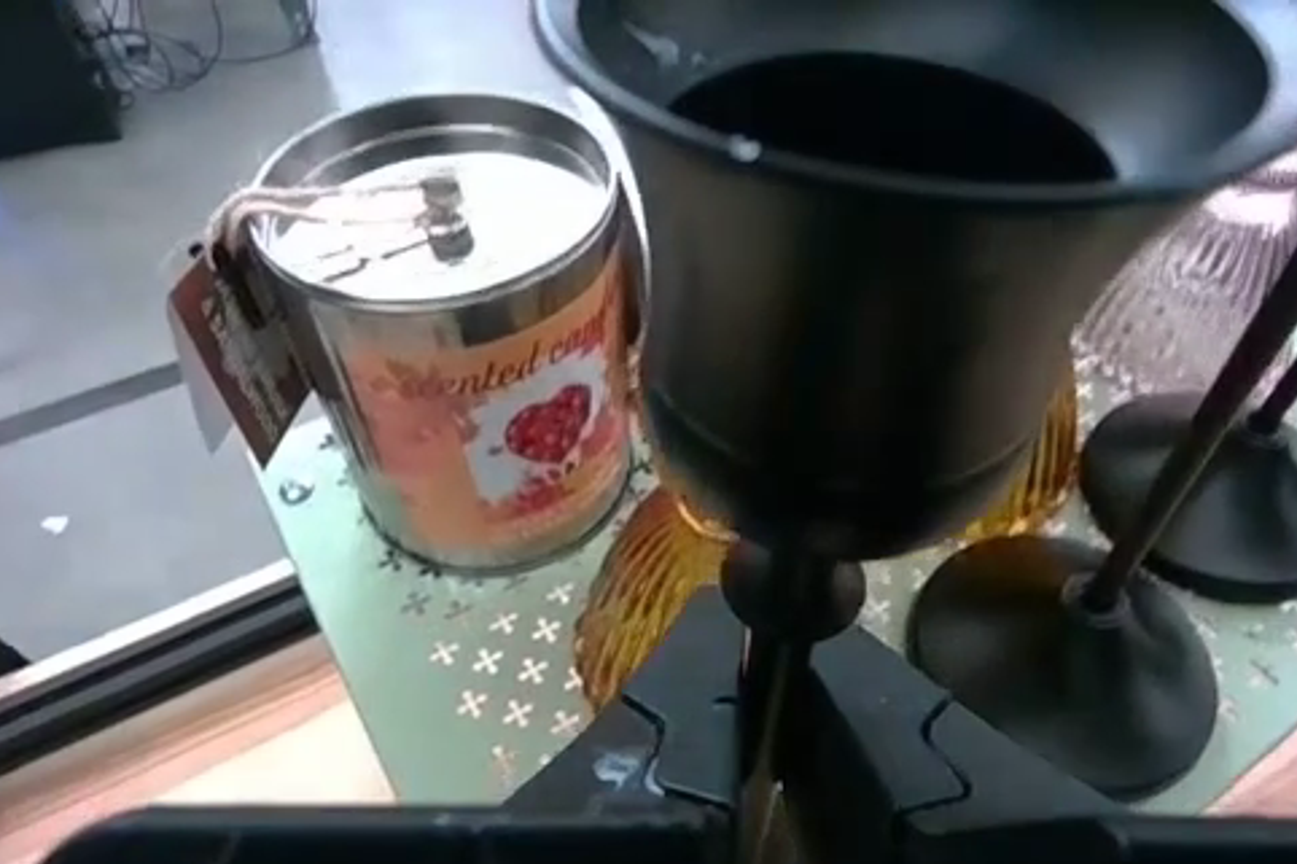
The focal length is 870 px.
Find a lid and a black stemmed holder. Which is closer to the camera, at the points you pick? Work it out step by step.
Lid: at (404, 240), depth: about 17.5 cm
Black stemmed holder: at (1266, 526), depth: about 22.3 cm
Compare the depths: 17.5 < 22.3
Closer: lid
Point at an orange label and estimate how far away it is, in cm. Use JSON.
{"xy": [493, 418], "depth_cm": 18.2}
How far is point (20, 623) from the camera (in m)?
1.425
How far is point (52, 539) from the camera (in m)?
1.534
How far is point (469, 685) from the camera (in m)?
0.212
